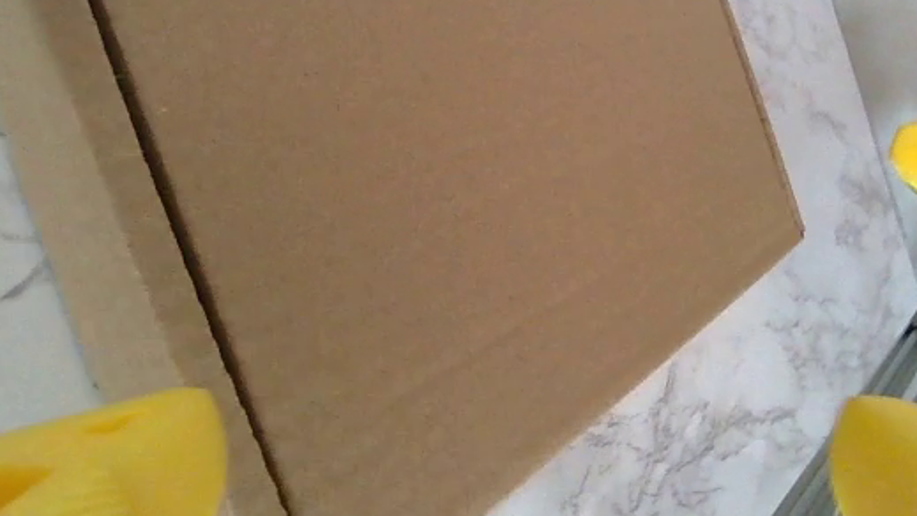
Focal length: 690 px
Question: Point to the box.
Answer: <419, 184>

